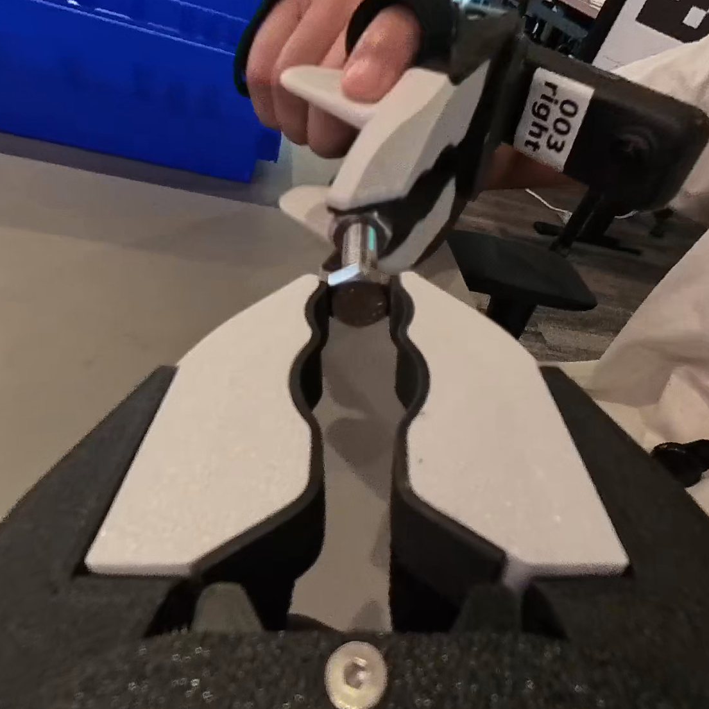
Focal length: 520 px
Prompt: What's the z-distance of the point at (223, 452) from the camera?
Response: 7.9 cm.

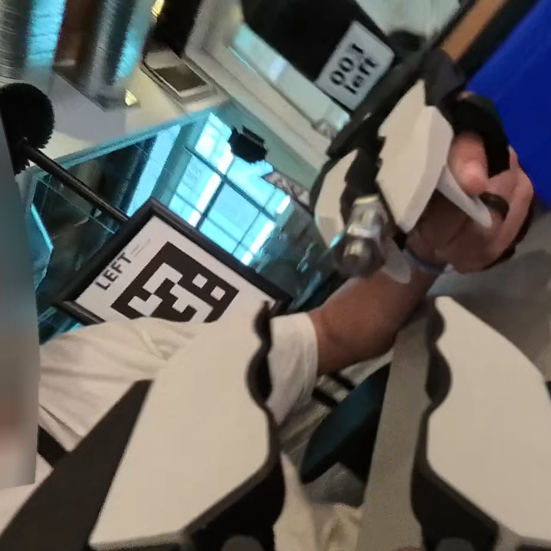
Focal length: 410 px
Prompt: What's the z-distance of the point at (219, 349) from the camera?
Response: 10.2 cm.

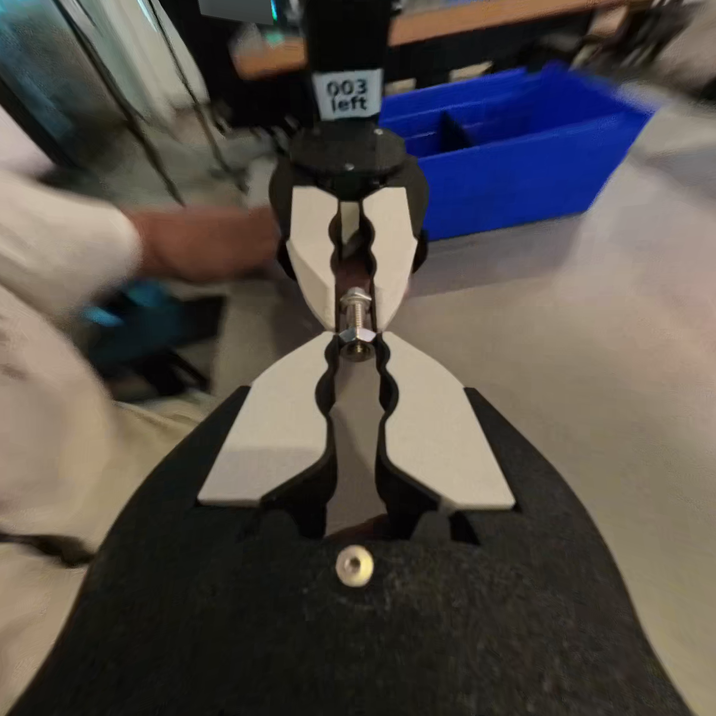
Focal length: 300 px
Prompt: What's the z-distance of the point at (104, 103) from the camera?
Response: 319.9 cm.

